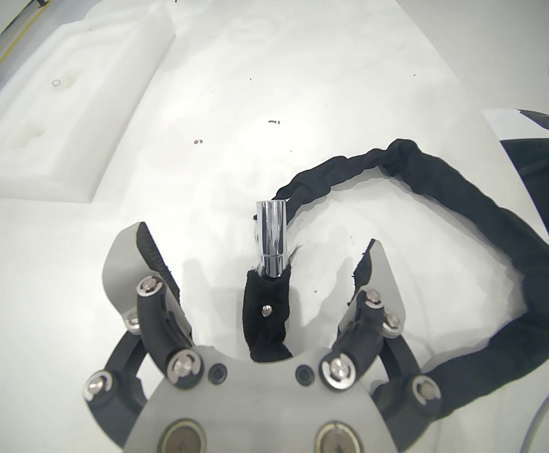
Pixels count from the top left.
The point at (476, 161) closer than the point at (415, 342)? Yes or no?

no

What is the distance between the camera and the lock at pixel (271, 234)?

11.3 cm

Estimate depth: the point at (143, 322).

7.3 cm

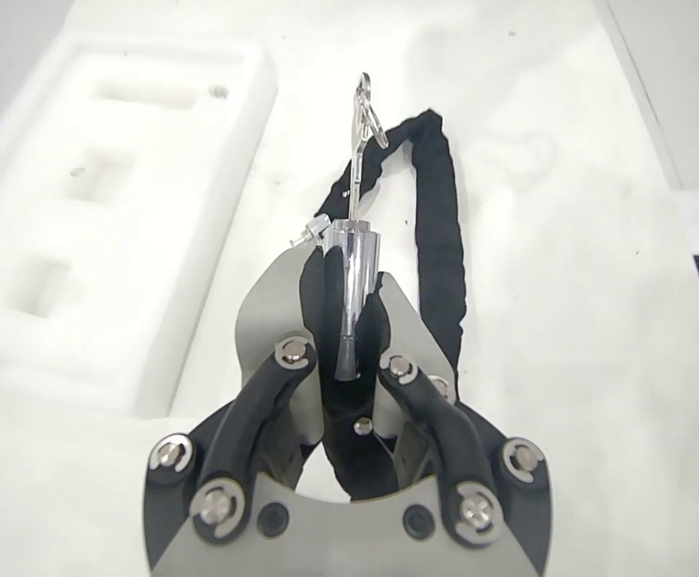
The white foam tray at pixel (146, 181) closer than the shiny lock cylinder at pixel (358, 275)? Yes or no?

no

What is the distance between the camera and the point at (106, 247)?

23.5 cm

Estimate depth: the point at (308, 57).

32.7 cm

